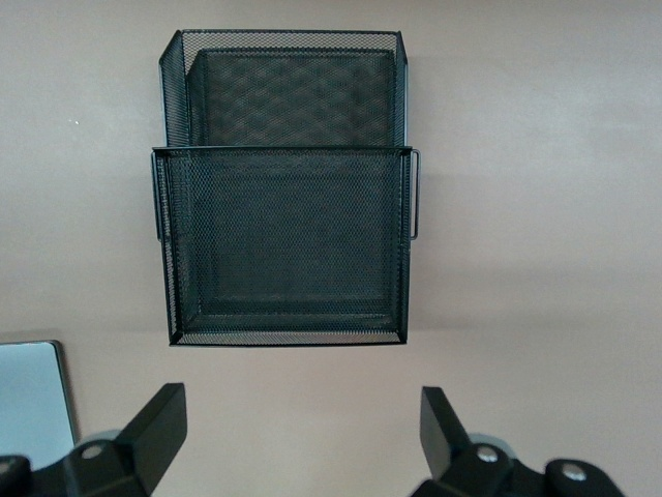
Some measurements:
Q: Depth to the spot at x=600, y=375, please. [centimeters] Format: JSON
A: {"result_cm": 58.8}
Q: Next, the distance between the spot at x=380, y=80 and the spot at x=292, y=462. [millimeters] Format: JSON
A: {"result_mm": 562}
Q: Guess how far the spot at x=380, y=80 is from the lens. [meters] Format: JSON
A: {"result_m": 0.513}
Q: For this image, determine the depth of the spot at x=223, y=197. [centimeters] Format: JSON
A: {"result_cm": 53.0}
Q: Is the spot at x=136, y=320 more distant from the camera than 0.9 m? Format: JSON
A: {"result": false}
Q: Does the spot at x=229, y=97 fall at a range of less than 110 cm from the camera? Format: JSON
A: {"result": true}
